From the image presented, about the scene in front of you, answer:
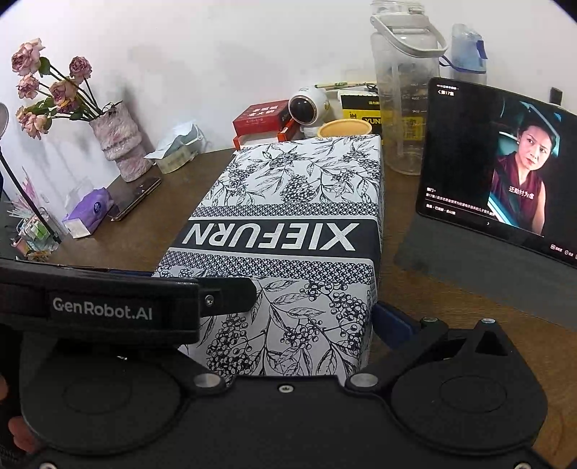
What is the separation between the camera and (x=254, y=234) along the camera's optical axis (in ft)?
0.52

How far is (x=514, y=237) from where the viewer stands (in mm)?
252

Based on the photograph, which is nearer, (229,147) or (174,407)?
(174,407)

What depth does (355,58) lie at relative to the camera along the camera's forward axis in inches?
16.95

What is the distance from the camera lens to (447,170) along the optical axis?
0.29 metres

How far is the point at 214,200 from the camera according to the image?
19.3 cm

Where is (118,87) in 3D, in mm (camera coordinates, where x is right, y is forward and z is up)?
(-486, 592, 442)

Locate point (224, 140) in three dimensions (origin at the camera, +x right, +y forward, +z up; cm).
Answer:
(-15.4, 65.8, 25.4)

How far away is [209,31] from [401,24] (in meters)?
0.41

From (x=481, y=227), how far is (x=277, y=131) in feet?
1.30

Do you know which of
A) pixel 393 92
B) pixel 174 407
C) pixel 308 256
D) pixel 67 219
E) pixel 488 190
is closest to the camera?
pixel 174 407

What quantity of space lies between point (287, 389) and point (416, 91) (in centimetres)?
39.9

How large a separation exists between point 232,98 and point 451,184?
19.88 inches

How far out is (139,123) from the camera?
678 millimetres

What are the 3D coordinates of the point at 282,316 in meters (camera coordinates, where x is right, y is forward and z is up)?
(0.000, 0.121, -0.036)

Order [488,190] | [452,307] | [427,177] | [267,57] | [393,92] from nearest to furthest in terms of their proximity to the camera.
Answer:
[452,307] → [488,190] → [427,177] → [393,92] → [267,57]

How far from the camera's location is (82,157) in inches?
33.70

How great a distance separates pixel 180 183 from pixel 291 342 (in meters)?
0.57

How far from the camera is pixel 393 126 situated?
0.38 m

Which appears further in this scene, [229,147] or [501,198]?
[229,147]

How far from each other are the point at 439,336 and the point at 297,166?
149mm

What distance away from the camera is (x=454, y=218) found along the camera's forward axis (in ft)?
0.99

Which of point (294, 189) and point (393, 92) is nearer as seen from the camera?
point (294, 189)
